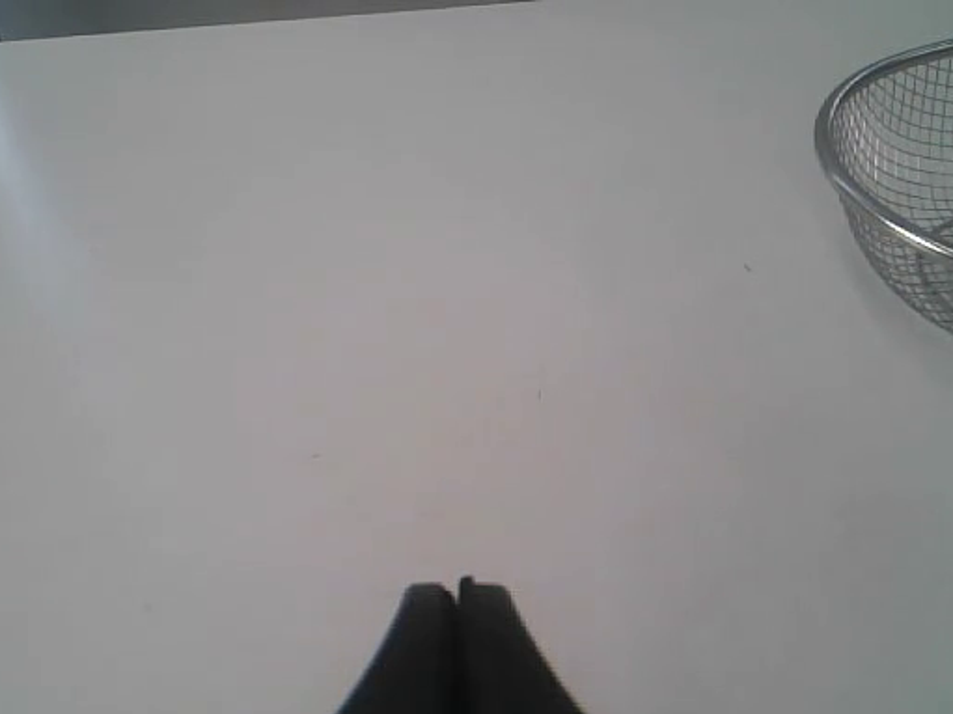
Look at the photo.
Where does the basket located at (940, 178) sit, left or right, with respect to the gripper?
Right.
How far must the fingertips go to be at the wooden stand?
Wooden stand not found.
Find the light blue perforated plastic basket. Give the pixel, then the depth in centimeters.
Light blue perforated plastic basket not found.
